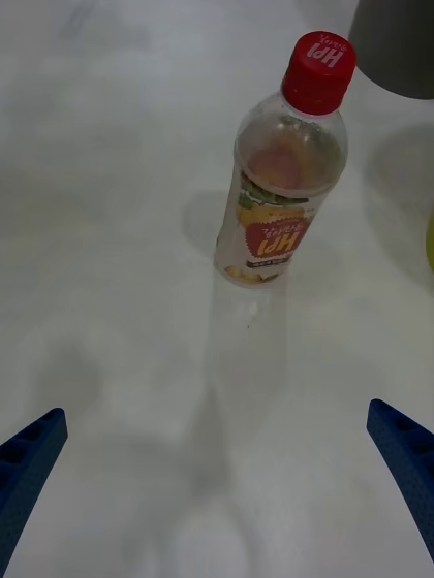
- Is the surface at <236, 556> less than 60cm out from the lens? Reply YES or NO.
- YES
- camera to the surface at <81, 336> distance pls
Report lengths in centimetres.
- Approximately 33.2cm
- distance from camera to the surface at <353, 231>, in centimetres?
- Approximately 40.2cm
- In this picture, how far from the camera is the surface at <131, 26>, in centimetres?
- Approximately 48.2cm
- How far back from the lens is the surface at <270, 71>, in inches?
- Approximately 18.7in
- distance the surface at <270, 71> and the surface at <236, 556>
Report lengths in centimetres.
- Approximately 48.8cm
